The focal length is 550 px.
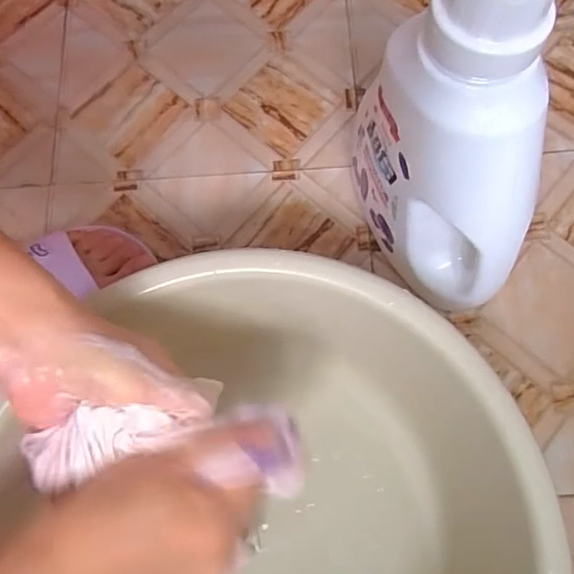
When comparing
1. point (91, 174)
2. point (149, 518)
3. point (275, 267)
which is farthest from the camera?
point (91, 174)

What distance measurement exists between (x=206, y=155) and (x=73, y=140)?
132 mm

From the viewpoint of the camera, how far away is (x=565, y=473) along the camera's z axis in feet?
1.45

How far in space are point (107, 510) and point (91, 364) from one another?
71 mm

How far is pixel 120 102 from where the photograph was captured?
0.55 meters

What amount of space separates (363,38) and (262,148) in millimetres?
156

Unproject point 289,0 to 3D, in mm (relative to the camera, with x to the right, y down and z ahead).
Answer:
(2, -306, 565)

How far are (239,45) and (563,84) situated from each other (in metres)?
0.33

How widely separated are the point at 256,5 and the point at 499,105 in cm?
38.7

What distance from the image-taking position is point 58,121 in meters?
0.54

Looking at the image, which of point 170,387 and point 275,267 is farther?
point 275,267

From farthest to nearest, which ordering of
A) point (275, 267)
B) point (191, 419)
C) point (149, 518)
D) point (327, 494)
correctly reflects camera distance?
1. point (327, 494)
2. point (275, 267)
3. point (191, 419)
4. point (149, 518)

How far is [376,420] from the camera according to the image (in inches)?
17.61

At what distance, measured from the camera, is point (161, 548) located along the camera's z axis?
0.888ft

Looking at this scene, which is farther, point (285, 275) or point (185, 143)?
point (185, 143)

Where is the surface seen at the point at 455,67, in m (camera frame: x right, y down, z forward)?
(0.083, -0.108, 0.259)

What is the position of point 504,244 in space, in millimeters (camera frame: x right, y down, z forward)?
(136, -26, 335)

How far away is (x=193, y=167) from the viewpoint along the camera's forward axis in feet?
1.73

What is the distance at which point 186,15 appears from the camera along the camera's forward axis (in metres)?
0.57

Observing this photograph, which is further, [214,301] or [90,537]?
[214,301]

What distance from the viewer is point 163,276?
362 mm

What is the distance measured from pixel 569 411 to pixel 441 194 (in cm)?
24.7

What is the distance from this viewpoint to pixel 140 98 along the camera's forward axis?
0.55 m
